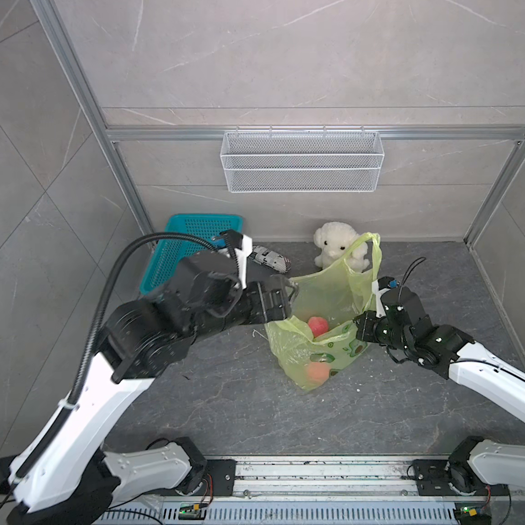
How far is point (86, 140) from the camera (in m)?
0.886
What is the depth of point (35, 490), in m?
0.357
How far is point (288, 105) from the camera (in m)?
0.885
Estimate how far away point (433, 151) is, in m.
0.998
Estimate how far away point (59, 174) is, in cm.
79.0
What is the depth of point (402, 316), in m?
0.612
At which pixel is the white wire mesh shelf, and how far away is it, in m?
(354, 165), 0.900 m
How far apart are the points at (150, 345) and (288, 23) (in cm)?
75.4
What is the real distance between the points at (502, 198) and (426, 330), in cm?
73.5
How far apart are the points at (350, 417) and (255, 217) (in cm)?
72.5
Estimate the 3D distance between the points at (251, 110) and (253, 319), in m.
0.647
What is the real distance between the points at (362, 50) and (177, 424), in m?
1.016
